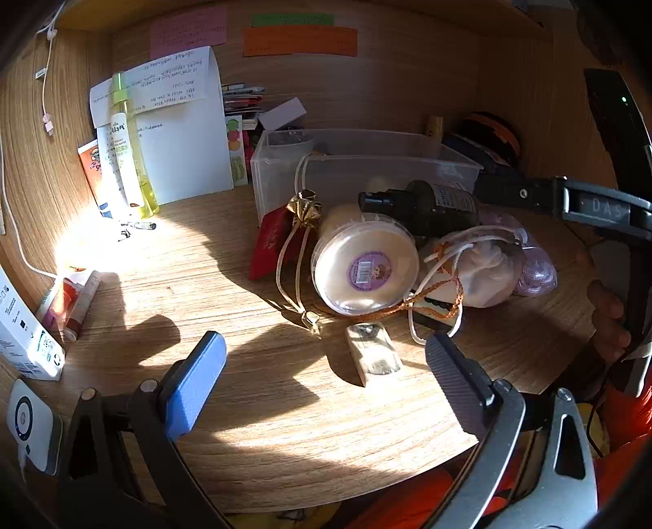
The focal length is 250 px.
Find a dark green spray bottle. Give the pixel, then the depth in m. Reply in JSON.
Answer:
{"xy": [428, 206], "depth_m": 0.147}

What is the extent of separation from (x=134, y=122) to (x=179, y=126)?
6.7cm

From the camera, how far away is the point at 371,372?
12.7cm

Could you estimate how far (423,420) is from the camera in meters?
0.111

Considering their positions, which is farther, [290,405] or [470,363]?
[290,405]

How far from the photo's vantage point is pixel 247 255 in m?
0.223

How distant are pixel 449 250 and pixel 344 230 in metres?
0.063

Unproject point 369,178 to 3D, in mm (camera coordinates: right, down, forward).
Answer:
(43, -85, 236)

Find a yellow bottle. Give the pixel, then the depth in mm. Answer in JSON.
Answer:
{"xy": [126, 151], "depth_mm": 218}

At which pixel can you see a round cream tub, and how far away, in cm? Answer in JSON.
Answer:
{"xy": [365, 267], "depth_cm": 14.9}

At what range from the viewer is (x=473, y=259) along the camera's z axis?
0.448 feet

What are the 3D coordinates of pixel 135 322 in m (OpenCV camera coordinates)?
(-0.154, 0.047, 0.156)

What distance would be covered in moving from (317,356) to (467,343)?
0.104 metres

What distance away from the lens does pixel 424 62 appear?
0.368m

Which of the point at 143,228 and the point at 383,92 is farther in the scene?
the point at 383,92

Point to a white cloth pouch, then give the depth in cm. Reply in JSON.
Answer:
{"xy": [485, 269], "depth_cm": 13.9}

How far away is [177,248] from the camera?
232 millimetres

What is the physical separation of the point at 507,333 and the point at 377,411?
0.120 m

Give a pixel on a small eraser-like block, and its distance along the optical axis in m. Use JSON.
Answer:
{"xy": [373, 352], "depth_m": 0.137}

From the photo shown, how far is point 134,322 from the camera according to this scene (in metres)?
0.155

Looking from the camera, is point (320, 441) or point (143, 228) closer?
point (320, 441)

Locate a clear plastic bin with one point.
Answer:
(285, 171)

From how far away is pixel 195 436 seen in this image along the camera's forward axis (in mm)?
100
